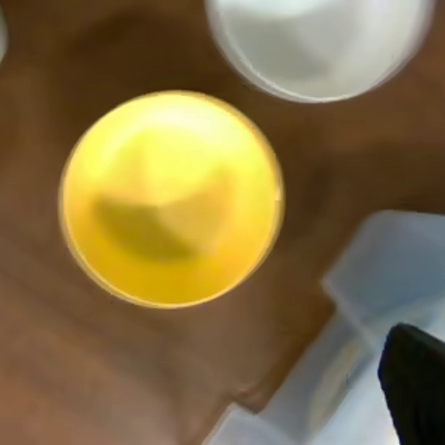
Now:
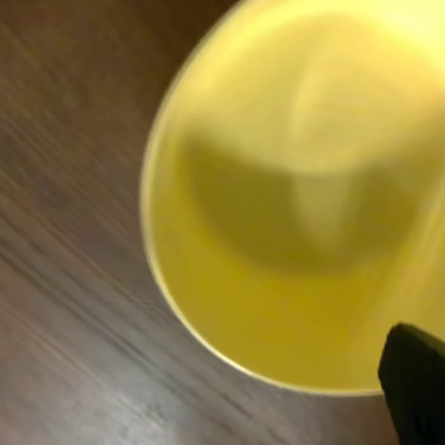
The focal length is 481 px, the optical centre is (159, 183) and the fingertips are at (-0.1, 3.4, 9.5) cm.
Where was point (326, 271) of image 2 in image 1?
[188, 251]
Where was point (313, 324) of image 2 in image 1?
[178, 276]
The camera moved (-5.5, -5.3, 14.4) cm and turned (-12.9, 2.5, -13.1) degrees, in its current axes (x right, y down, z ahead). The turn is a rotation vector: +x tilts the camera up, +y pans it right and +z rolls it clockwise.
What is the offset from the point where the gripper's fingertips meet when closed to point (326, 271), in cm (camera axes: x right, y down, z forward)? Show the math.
In image 1: (188, 251)
Lens distortion: small
Corrected for the turn = (188, 251) rotated by (12.9, -2.5, 13.1) degrees = (163, 145)
Parallax in x = 163 − 326 = -163 px
Pixels from centre = 163 − 159 = 4 px
Depth = (focal length × move right − pixels from centre × move ahead) ÷ parallax = (481 × (-5.5) − 4 × 14.4) ÷ (-163) = (-2645.5 − 57.6) ÷ (-163) = -2703.1 ÷ (-163) = 16.6 cm
Right of the camera = (x − centre x) × depth ÷ focal length = (326 − 159) × 16.6 ÷ 481 = 5.8 cm
Down from the camera = (y − centre y) × depth ÷ focal length = (271 − 183) × 16.6 ÷ 481 = 3.0 cm
Offset = (right, down, depth) − fingertips = (5.8, 3.0, 16.6) − (-0.1, 3.4, 9.5) = (5.9, -0.4, 7.1) cm
Between the fingers? no
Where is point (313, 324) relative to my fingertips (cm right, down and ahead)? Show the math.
In image 1: (178, 276)
Lens distortion: small
Corrected for the turn = (178, 276) rotated by (12.9, -2.5, 13.1) degrees = (148, 167)
Parallax in x = 148 − 313 = -165 px
Pixels from centre = 148 − 159 = -11 px
Depth = (focal length × move right − pixels from centre × move ahead) ÷ parallax = (481 × (-5.5) − (-11) × 14.4) ÷ (-165) = (-2645.5 − (-158.4)) ÷ (-165) = -2487.1 ÷ (-165) = 15.1 cm
Right of the camera = (x − centre x) × depth ÷ focal length = (313 − 159) × 15.1 ÷ 481 = 4.8 cm
Down from the camera = (y − centre y) × depth ÷ focal length = (324 − 183) × 15.1 ÷ 481 = 4.4 cm
Offset = (right, down, depth) − fingertips = (4.8, 4.4, 15.1) − (-0.1, 3.4, 9.5) = (4.9, 1.0, 5.6) cm
Between the fingers? no
